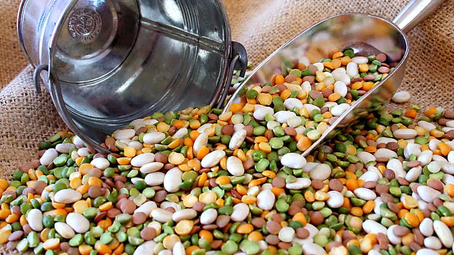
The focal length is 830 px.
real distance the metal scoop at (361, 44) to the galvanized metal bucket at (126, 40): 5.3 inches
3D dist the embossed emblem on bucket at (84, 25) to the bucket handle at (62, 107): 3.2 inches
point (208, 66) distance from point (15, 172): 4.8 inches
